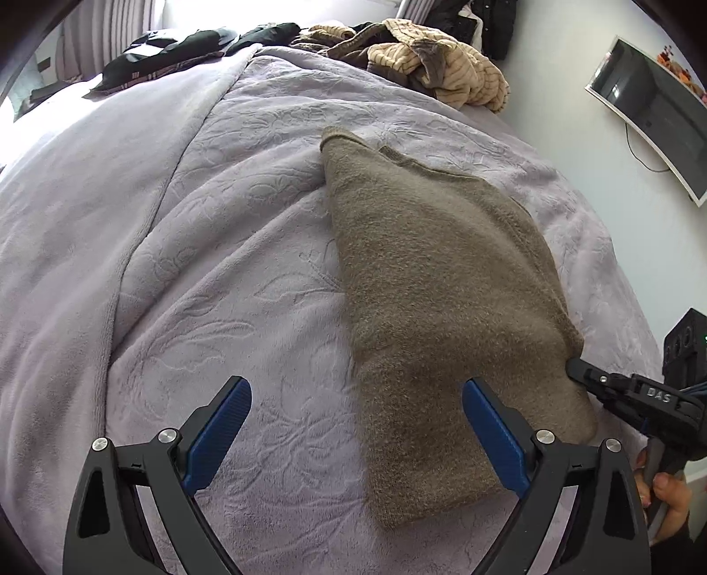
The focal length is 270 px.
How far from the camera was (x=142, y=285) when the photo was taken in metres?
0.141

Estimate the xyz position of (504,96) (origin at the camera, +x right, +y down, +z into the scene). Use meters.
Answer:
(0.409, -0.566, 0.505)

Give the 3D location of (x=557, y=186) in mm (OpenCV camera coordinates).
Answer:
(362, -207, 356)

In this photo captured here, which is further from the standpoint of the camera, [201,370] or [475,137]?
[475,137]

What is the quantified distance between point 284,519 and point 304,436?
0.048 metres

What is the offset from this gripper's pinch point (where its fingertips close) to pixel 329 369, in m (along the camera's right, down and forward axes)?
(-0.015, 0.005, 0.026)

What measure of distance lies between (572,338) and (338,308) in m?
0.197

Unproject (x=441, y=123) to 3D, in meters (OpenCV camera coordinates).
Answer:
(0.125, -0.262, 0.324)

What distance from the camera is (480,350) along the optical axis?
13.9 cm

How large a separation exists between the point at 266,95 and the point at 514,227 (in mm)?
396

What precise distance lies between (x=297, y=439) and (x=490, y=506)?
123mm

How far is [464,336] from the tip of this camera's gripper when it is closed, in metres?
0.062

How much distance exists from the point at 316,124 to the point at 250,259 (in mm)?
203

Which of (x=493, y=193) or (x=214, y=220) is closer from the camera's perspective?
(x=214, y=220)

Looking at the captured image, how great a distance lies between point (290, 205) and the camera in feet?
0.683

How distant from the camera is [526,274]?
183 millimetres

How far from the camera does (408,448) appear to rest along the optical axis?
0.372 feet

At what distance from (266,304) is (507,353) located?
153mm

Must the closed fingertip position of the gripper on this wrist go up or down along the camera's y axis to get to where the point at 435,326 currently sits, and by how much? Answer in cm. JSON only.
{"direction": "up", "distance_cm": 2.2}

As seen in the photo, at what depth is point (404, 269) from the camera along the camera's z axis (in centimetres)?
15.2

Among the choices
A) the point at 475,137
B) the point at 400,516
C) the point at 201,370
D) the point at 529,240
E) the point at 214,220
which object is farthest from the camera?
the point at 475,137

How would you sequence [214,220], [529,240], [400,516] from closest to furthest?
[400,516] < [214,220] < [529,240]

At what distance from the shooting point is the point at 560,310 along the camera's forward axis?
0.179 m

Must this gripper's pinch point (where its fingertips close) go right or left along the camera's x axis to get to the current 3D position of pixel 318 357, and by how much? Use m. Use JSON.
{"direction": "left", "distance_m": 0.022}

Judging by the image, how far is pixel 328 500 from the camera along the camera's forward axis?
109 mm

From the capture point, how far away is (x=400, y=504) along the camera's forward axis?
0.099 metres
